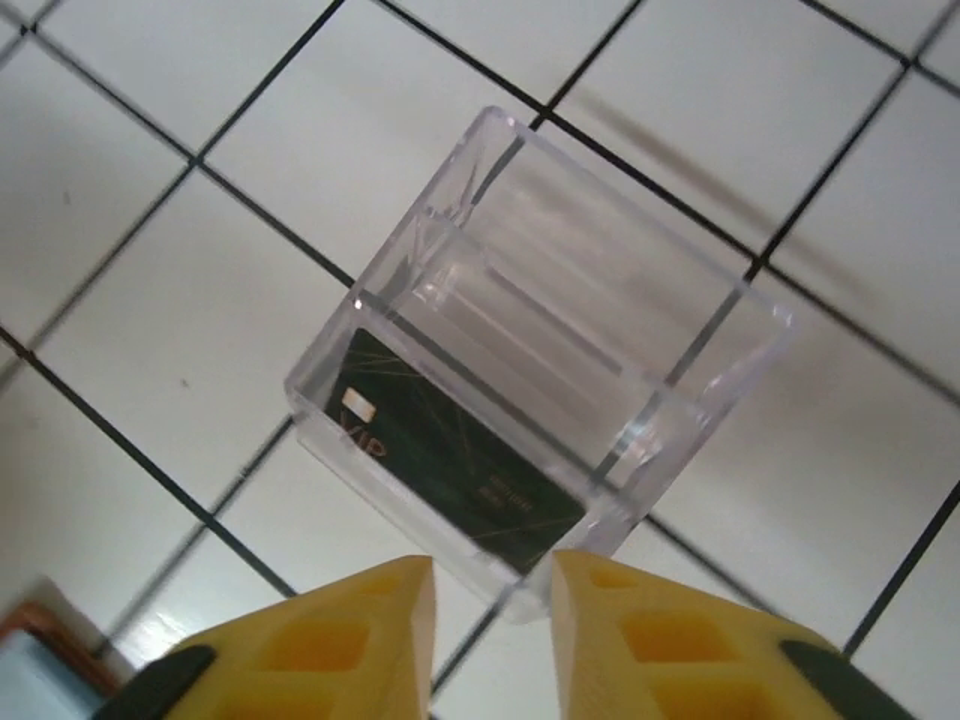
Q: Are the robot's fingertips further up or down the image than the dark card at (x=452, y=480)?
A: Down.
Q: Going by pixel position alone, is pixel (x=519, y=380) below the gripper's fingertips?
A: No.
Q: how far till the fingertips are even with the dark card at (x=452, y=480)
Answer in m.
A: 0.08 m.
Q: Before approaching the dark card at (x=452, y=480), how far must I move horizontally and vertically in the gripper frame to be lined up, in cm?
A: Left by 1 cm and down by 4 cm.
